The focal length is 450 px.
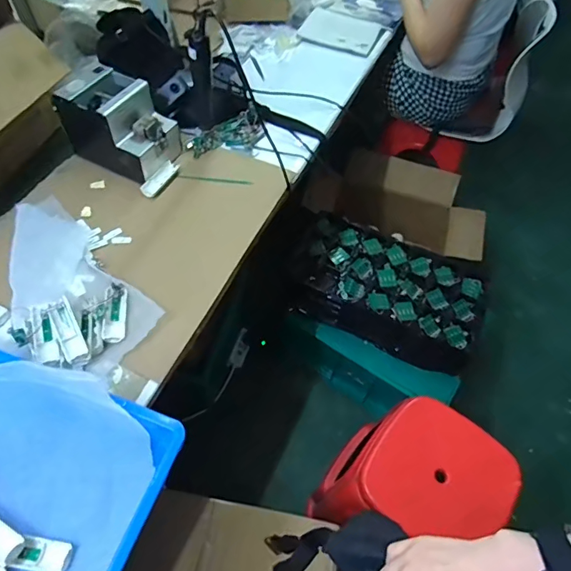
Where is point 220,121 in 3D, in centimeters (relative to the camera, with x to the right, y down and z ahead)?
(-14.5, -36.7, 101.3)

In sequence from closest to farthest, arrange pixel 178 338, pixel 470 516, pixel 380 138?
pixel 178 338, pixel 470 516, pixel 380 138

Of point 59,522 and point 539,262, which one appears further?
point 539,262

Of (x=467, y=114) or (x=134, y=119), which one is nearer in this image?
(x=134, y=119)

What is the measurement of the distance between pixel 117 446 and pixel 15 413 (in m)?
0.151

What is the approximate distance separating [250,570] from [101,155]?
86.6cm

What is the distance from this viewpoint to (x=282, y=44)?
1.191 m

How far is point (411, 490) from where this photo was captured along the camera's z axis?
0.891 m

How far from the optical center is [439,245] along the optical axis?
1.662m

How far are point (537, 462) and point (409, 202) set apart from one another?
922mm

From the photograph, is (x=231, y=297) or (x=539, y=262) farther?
(x=539, y=262)

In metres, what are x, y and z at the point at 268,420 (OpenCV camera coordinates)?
(-0.052, 0.425, 1.427)

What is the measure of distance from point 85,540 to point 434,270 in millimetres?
1047

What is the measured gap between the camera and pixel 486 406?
1.411 meters

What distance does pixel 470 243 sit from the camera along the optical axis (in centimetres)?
145.5

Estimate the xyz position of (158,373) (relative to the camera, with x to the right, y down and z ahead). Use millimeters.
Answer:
(-193, 135, 691)

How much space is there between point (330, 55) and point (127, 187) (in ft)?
2.164

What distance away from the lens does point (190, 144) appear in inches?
37.30

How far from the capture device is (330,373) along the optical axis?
1446 mm

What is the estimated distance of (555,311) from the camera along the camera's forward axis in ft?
5.228

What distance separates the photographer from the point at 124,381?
68.5 cm

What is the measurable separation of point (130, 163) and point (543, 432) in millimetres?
1377

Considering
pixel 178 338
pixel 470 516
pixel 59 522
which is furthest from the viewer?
pixel 470 516
